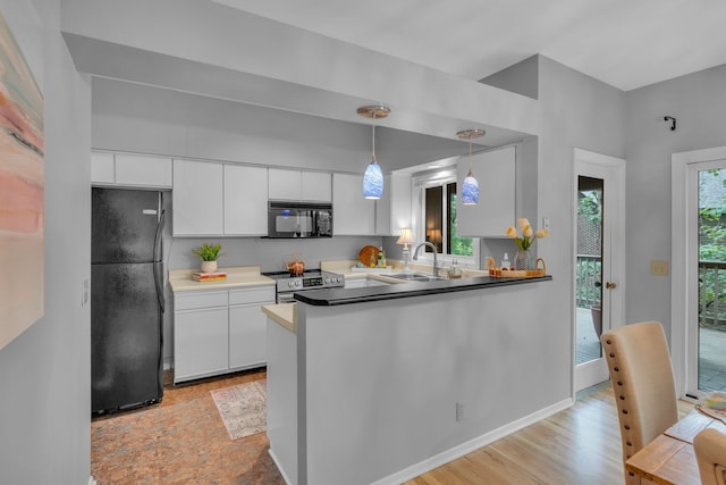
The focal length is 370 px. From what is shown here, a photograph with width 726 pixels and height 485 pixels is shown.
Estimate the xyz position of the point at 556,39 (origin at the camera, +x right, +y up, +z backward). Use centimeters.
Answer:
(137, 144, -266)

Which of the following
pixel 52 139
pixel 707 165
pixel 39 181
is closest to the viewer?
pixel 39 181

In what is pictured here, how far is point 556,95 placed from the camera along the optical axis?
3.06 metres

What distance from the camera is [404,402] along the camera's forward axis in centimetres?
216

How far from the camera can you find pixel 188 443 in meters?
2.54

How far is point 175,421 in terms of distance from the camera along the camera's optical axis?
9.26 feet

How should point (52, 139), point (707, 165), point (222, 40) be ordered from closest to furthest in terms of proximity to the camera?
1. point (52, 139)
2. point (222, 40)
3. point (707, 165)

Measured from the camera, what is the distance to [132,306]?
2949 mm

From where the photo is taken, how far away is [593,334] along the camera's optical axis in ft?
11.9

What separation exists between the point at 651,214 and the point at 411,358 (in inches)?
111

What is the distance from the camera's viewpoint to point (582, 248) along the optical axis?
3545mm

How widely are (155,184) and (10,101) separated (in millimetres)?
3049

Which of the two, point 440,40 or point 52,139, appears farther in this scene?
point 440,40

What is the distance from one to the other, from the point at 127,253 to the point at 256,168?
1585mm

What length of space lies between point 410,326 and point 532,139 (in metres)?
1.83

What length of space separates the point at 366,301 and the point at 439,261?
2.42 meters

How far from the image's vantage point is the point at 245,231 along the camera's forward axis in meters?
3.97

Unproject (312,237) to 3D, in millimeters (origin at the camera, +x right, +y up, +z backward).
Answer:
(-593, 53, -4406)

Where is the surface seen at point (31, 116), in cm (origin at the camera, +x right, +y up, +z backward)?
(-81, 31, -92)

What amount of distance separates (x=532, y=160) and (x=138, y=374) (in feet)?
11.6

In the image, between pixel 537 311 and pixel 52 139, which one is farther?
pixel 537 311

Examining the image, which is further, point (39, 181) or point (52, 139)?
point (52, 139)

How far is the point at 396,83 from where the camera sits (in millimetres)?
2174
